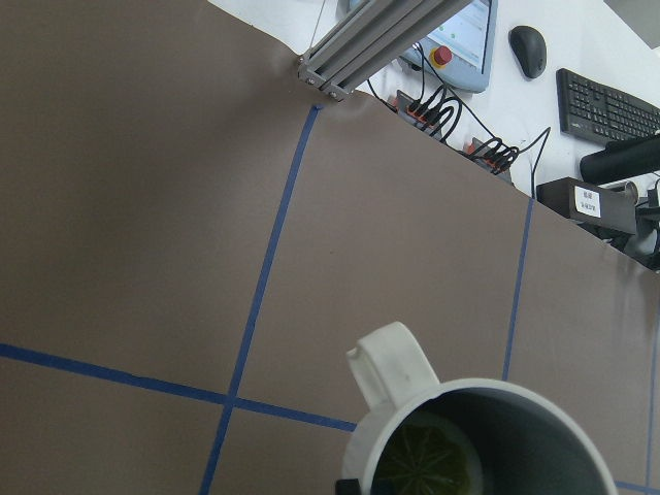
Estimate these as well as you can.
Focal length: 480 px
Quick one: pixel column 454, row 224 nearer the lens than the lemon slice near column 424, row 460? No
